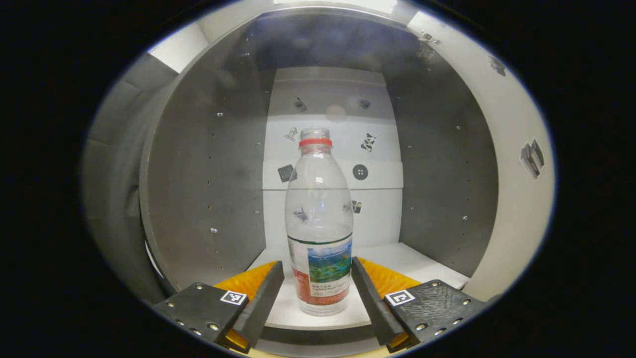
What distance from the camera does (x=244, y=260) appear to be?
0.237 m

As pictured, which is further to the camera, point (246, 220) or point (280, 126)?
point (280, 126)

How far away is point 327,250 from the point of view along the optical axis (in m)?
0.119

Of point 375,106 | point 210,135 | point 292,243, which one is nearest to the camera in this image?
point 292,243

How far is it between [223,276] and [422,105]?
0.532m

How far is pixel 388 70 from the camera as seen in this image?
36.6 cm

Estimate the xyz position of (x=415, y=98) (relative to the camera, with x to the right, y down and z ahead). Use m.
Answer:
(0.242, -0.229, 0.282)

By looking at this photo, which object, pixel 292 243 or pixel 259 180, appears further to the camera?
pixel 259 180

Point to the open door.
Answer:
(516, 199)

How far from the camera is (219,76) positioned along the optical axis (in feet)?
0.459

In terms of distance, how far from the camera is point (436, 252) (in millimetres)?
217

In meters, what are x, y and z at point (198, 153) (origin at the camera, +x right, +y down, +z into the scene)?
(-0.139, -0.035, 0.142)

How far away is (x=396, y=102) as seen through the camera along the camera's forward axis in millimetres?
375

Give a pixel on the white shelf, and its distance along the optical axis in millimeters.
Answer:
(397,258), 277 millimeters

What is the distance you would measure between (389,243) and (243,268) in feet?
1.208

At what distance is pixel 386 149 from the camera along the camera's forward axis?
15.28 inches

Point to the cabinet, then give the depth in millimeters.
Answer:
[208, 164], 165 millimeters

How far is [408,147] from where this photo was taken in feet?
1.147

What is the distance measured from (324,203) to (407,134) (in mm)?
356

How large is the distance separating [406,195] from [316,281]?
33.9 centimetres

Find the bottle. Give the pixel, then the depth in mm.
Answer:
(319, 223), 123 mm
